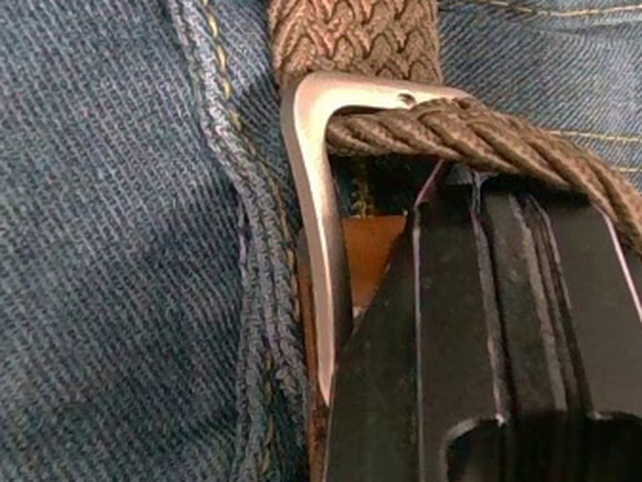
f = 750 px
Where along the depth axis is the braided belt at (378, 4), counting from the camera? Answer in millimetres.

103 millimetres

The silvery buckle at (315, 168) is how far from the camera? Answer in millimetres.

91 millimetres

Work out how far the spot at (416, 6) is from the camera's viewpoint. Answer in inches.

4.2 inches

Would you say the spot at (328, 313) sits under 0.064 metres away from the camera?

No

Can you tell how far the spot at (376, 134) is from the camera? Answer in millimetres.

91 millimetres

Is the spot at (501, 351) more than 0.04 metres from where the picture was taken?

Yes

